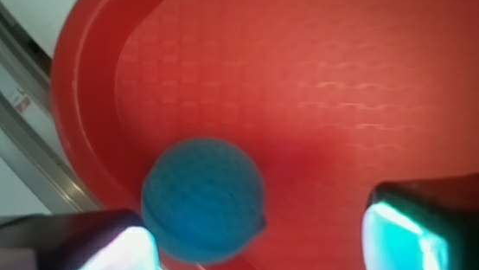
How wide is the ball where the fingers would close on it, in centimetres? 3.6 cm.
Need depth of the ball from the camera. I need it in centimetres. 7.8 cm.
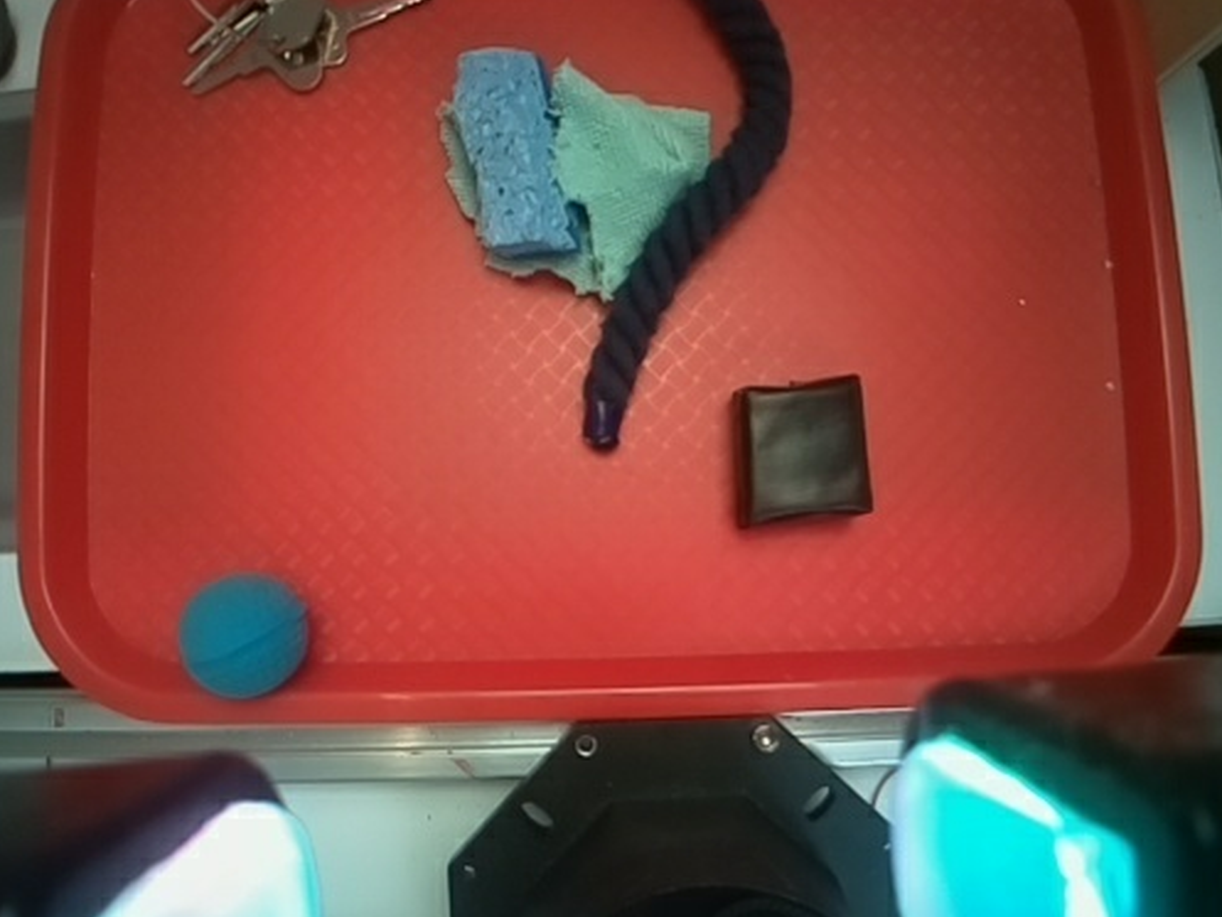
Need depth of the ball from the camera. I need it in centimetres. 24.0 cm.
